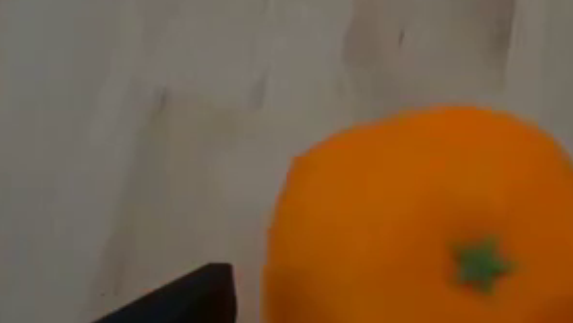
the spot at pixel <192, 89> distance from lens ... 17.7 centimetres
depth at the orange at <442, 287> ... 10.4 centimetres
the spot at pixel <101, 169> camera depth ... 17.0 centimetres
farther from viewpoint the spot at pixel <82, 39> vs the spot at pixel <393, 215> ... the spot at pixel <82, 39>
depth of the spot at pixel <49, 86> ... 17.6 centimetres
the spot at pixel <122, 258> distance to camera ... 16.3 centimetres
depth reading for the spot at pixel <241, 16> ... 18.3 centimetres
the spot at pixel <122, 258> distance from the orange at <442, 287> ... 8.9 centimetres
